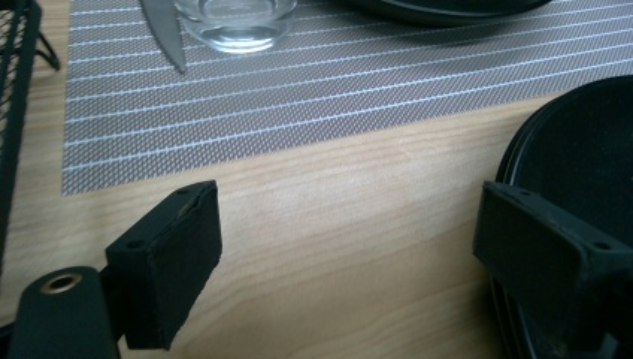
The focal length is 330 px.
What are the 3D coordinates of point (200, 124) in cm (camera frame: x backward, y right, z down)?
(-15.2, -5.5, -2.6)

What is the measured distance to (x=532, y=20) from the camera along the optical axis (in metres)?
0.22

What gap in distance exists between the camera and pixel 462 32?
0.21 m

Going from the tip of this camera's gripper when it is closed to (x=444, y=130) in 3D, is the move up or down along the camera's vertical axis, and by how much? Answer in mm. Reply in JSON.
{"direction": "up", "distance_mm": 33}

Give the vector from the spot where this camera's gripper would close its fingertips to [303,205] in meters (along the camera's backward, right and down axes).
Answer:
(-0.025, -0.015, 0.003)

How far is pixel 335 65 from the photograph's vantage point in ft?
0.59

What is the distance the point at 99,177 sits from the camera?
13.5 centimetres

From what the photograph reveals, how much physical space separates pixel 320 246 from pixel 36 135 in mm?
133

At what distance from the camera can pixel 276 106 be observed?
0.16 metres

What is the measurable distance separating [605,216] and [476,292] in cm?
6.3

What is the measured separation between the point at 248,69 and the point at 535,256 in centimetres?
15.1

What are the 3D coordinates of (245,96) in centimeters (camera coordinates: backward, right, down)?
(-16.3, -3.6, -4.2)

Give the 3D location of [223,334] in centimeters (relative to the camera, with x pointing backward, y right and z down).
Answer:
(-11.2, -3.3, 5.4)

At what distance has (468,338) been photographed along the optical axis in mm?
120

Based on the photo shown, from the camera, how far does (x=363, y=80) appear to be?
0.18m

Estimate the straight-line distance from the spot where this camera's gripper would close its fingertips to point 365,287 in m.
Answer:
0.04

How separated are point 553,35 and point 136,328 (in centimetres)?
27.6

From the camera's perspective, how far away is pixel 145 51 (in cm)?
17.0

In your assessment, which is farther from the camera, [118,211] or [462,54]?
[462,54]

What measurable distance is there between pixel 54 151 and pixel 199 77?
7.2 centimetres

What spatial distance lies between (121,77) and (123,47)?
0.071ft

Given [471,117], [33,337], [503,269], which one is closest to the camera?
[33,337]

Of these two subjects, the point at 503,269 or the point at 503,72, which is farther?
the point at 503,72

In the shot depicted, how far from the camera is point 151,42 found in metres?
0.17

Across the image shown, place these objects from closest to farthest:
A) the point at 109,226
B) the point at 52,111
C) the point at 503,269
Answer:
the point at 503,269 → the point at 109,226 → the point at 52,111

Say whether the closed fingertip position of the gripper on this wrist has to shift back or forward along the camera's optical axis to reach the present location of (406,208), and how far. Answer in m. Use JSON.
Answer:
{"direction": "forward", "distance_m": 0.030}

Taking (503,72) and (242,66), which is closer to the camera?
(242,66)
